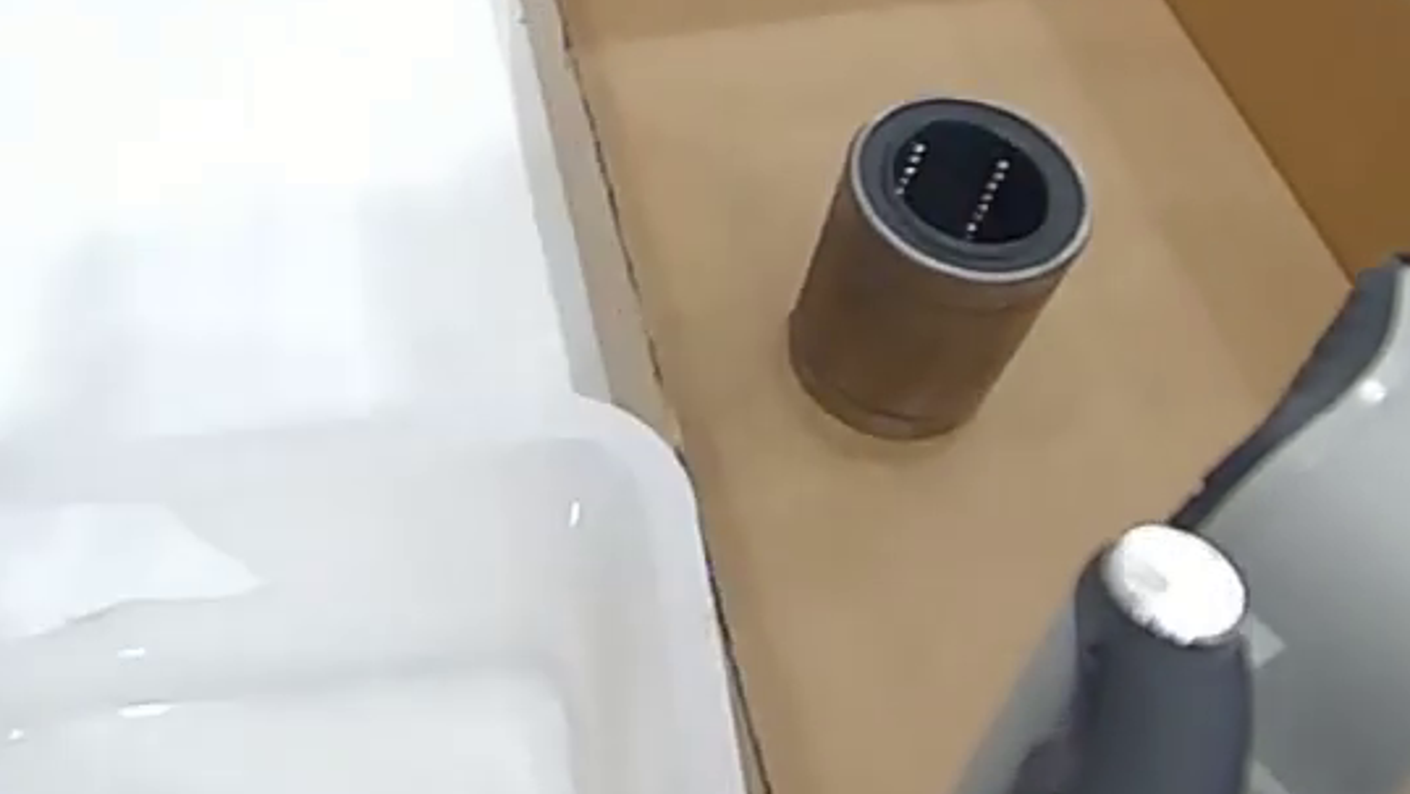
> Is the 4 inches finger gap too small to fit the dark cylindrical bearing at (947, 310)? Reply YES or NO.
NO
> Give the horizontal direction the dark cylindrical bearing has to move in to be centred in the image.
left
